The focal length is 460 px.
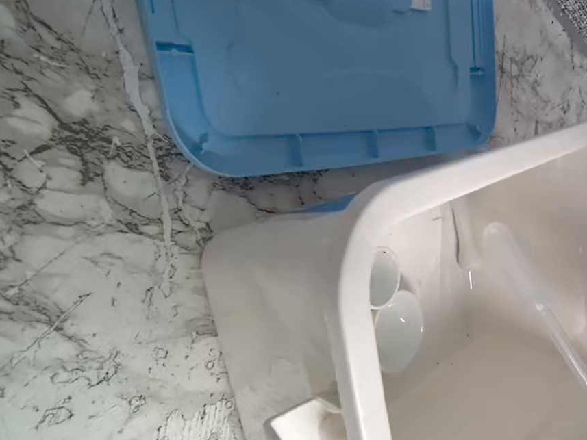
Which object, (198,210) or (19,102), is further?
(198,210)

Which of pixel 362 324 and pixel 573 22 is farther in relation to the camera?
pixel 573 22

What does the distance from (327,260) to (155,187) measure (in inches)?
6.55

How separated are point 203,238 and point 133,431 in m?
0.11

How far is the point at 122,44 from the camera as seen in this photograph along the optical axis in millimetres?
278

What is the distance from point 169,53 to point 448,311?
32.7 cm

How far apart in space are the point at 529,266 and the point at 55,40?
389mm

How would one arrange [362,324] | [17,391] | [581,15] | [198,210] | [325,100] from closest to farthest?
1. [362,324]
2. [17,391]
3. [198,210]
4. [325,100]
5. [581,15]

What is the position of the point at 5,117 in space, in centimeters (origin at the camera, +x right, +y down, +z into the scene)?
(-13.1, -4.3, 24.9)

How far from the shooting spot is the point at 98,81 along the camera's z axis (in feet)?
0.89

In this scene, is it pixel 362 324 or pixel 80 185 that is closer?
pixel 362 324

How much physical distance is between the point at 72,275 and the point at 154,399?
82mm

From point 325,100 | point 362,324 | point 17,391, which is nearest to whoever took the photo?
point 362,324

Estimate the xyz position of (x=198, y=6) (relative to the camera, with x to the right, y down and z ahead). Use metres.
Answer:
(-0.050, -0.114, 0.295)

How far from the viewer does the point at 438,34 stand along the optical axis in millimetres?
415

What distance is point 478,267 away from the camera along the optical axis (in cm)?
45.6

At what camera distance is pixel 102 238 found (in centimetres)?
27.0

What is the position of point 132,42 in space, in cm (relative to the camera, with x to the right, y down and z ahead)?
(-8.3, -8.8, 28.1)

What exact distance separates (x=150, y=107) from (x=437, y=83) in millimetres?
255

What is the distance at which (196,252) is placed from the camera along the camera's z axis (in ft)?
0.98

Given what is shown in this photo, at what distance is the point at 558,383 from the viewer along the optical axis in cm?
36.9

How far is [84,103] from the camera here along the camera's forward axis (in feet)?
0.88

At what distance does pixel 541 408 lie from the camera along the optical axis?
0.35 m
